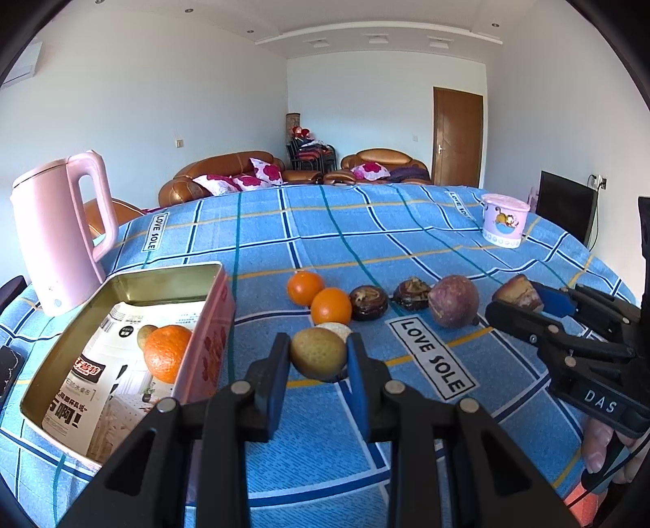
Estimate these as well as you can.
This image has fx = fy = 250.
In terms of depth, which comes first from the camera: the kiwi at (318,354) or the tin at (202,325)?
the kiwi
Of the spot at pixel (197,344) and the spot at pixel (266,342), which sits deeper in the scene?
the spot at pixel (266,342)
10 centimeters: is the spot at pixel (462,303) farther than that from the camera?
yes
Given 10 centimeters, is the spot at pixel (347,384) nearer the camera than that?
no
